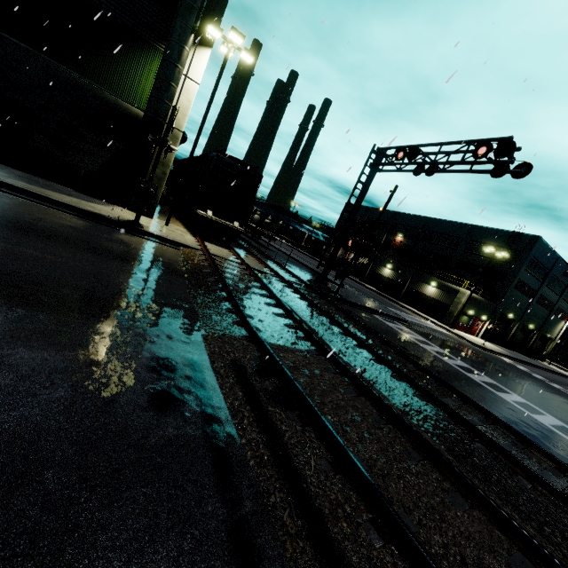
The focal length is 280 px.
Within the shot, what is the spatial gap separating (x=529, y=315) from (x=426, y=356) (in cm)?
4187

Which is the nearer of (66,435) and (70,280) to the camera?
(66,435)

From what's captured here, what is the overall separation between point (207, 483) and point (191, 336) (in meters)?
3.13

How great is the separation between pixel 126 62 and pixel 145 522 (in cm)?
1777

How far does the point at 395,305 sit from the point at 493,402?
23.9 m

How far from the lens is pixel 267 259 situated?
69.1ft

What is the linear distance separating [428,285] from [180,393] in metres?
39.9

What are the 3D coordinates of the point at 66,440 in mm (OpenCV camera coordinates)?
(-2098, 1508, 2734)

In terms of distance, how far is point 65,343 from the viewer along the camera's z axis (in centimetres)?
398

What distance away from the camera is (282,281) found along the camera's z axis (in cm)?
1468

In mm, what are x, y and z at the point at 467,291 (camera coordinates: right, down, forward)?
(21678, 892, 33594)

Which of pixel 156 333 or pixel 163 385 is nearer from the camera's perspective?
pixel 163 385

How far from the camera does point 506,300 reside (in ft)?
126

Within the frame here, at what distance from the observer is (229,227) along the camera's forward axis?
55.7 feet

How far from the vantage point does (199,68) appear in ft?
47.5

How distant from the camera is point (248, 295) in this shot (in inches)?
392

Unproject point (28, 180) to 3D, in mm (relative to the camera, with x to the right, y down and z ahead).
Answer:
(-10620, -4303, 11820)

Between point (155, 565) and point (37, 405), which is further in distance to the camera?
point (37, 405)

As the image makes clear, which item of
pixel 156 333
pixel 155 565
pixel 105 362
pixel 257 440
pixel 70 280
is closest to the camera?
pixel 155 565

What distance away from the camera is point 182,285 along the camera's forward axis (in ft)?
27.6

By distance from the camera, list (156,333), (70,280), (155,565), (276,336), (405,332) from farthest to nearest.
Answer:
(405,332) → (276,336) → (70,280) → (156,333) → (155,565)

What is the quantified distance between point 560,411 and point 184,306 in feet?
64.8

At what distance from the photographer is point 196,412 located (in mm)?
3812
